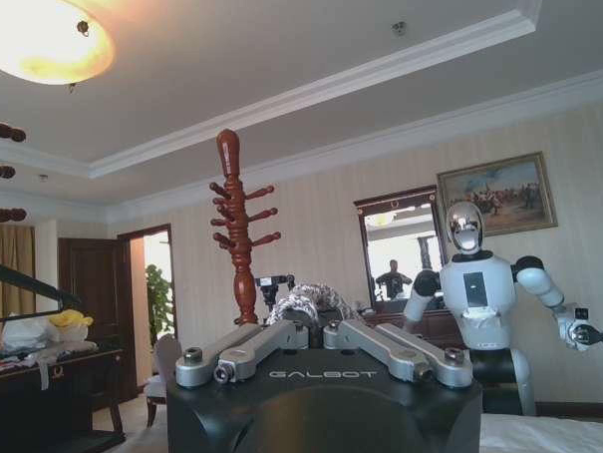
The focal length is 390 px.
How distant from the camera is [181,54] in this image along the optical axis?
2350 millimetres

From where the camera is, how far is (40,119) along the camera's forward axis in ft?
9.44

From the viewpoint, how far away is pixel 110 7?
190.5 centimetres

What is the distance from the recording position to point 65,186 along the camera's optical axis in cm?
409.2

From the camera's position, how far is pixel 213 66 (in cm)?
251.3

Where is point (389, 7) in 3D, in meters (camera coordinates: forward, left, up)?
(2.176, -0.488, 1.222)

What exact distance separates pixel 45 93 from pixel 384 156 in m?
2.75

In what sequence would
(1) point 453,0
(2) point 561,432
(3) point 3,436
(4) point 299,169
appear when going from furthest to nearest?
(4) point 299,169 > (3) point 3,436 > (1) point 453,0 > (2) point 561,432

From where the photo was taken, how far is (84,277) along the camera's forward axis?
4542mm

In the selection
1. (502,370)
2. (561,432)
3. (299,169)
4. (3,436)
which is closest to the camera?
(561,432)

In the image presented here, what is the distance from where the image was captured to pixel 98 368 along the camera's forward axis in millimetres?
3231

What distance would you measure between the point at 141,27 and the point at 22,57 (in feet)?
2.40

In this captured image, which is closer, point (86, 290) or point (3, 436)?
point (3, 436)

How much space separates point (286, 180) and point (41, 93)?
88.68 inches

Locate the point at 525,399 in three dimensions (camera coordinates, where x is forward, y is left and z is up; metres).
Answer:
(1.702, -0.966, -0.747)

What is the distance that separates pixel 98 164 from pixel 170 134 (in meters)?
1.00

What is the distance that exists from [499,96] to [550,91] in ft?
1.23

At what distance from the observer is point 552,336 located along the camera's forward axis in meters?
3.00

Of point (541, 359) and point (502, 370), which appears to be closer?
point (502, 370)

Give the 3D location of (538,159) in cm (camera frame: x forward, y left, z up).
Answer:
(312.5, -187.5, 53.3)

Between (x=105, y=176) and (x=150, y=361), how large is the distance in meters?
2.70

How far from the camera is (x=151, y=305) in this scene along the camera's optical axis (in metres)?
5.06

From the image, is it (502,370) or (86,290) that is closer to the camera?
(502,370)
